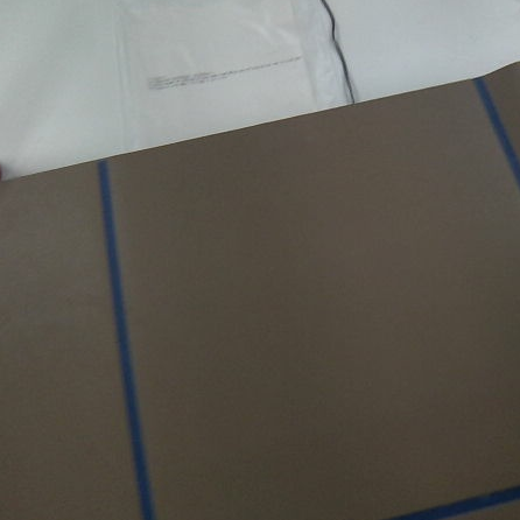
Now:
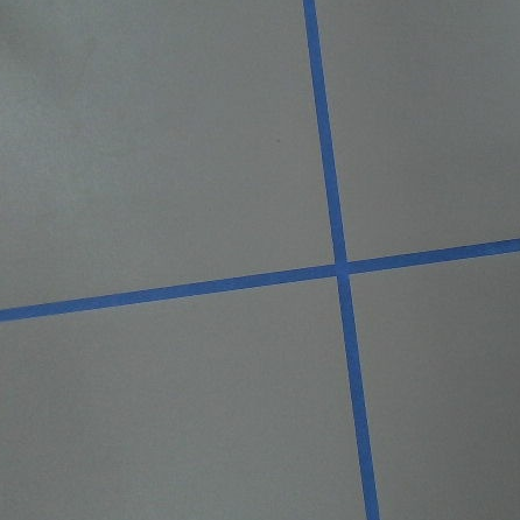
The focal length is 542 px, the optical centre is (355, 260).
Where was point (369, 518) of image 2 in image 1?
out of view
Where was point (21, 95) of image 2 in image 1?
out of view
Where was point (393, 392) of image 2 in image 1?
out of view
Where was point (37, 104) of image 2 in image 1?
out of view
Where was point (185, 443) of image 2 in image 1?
out of view
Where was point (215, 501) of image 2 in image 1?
out of view
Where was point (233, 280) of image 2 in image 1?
out of view
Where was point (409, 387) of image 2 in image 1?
out of view
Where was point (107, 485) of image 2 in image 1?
out of view
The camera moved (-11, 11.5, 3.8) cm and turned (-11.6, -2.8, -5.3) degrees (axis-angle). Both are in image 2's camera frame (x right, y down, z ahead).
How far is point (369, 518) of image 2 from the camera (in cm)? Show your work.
In image 1: out of view, so can't triangulate
Estimated depth ≈ 41.2 cm
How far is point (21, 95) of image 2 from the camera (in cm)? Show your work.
In image 1: out of view, so can't triangulate
Estimated depth ≈ 47.3 cm
